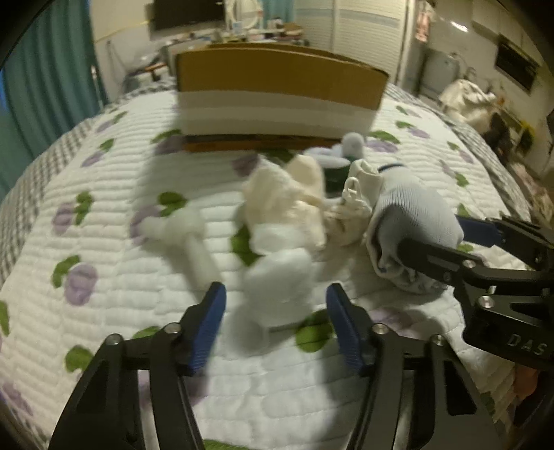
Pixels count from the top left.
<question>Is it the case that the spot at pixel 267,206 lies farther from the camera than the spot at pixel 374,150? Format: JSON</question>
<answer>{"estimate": false}</answer>
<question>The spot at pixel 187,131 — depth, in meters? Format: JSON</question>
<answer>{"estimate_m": 0.188}</answer>
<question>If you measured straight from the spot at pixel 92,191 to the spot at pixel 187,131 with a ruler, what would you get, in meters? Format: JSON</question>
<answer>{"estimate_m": 0.137}</answer>
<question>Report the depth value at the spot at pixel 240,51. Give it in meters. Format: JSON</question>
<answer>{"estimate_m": 0.130}</answer>
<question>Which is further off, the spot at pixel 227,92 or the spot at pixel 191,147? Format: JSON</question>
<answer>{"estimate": "spot at pixel 191,147"}</answer>
